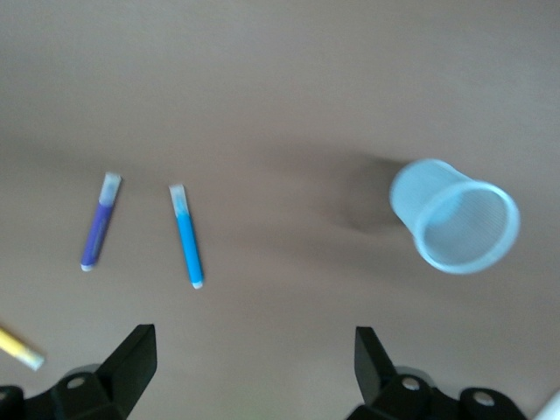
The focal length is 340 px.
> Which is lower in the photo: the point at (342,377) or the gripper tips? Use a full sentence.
In the photo, the point at (342,377) appears lower than the gripper tips.
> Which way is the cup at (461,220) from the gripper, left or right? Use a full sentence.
Measured against the claw, the cup at (461,220) lies right.
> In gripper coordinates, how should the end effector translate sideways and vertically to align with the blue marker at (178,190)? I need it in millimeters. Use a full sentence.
The alignment correction needed for the blue marker at (178,190) in gripper coordinates is 106 mm to the left and 57 mm up.
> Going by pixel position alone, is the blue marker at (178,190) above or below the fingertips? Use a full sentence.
The blue marker at (178,190) appears above the fingertips in the photo.
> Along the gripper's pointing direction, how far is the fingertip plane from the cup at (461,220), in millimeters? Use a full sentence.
Along the tool axis, the cup at (461,220) sits beyond the tool tip by 214 mm.
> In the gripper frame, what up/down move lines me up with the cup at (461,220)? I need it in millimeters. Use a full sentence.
The gripper's vertical error to the cup at (461,220), expressed in its own frame, is 24 mm up.
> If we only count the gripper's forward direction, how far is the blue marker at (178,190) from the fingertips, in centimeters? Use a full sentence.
The approach depth from the fingertips to the blue marker at (178,190) is about 23.4 cm.
